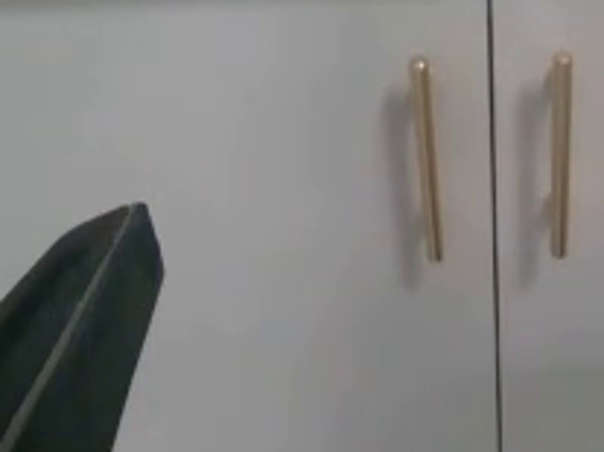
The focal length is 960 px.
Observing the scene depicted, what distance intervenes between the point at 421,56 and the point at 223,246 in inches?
7.42

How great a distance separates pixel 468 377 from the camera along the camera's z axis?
26.76 inches

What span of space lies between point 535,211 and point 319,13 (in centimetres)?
18.1

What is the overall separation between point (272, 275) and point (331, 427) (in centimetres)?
16.3

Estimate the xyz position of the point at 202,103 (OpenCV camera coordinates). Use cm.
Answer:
(-5.3, -6.7, 54.8)

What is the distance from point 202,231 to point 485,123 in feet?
0.631

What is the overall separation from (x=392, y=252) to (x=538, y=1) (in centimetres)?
19.3

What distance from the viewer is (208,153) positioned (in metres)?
0.572

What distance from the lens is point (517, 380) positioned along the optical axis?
2.220 feet

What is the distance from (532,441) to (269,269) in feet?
0.861

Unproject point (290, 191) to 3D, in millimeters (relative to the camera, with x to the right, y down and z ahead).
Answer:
(-5, -20, 583)

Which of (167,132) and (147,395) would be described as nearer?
(167,132)

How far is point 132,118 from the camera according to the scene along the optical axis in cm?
56.0

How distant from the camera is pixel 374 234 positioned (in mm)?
599

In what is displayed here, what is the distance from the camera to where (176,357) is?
693 mm

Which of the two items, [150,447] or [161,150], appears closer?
[161,150]

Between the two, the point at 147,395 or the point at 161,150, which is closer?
the point at 161,150

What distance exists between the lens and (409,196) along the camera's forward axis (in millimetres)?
577

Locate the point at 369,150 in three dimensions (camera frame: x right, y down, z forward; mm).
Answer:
(40, -43, 557)

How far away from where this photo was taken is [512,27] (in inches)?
19.39

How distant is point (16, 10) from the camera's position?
1.721ft
